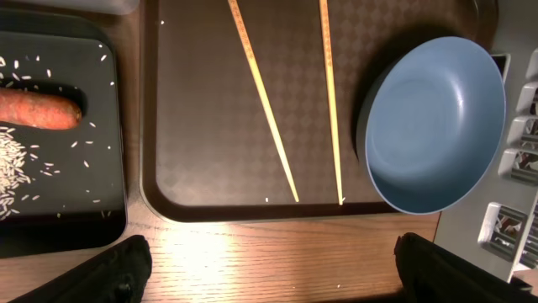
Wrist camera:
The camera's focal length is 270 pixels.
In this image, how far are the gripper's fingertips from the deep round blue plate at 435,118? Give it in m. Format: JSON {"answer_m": 0.349}
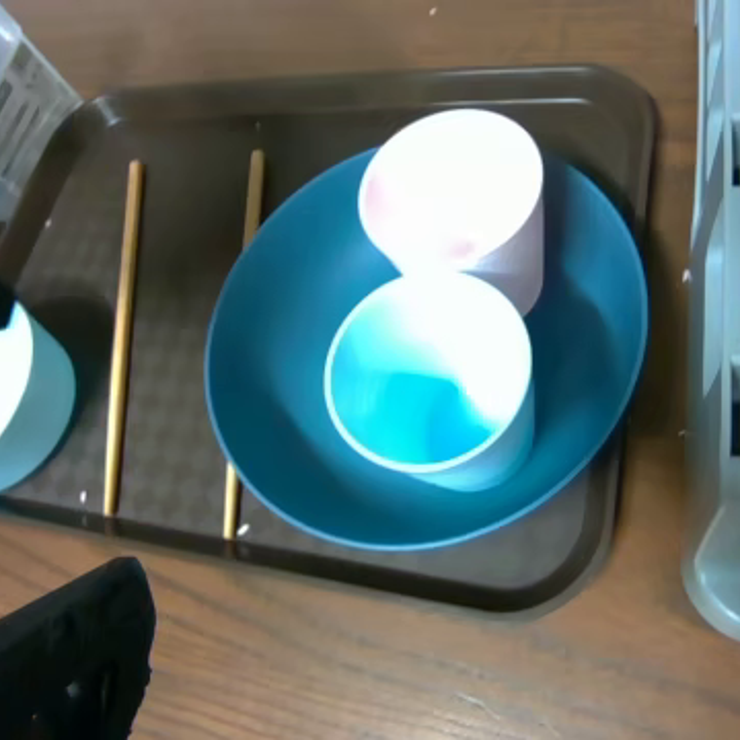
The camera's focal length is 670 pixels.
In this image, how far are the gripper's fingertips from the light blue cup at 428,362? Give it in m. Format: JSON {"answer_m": 0.196}
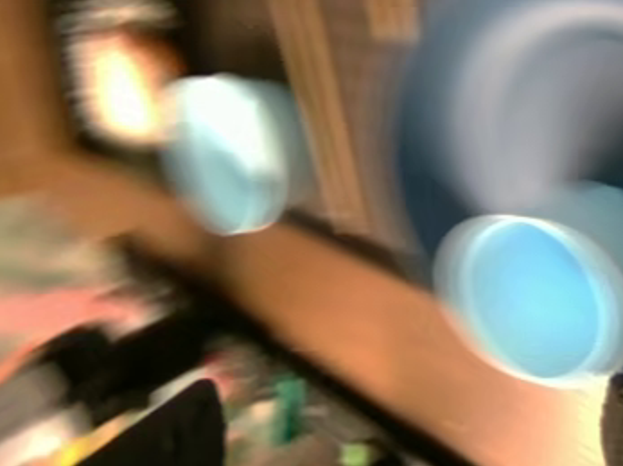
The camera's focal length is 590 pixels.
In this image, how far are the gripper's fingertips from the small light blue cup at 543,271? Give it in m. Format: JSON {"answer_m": 0.178}
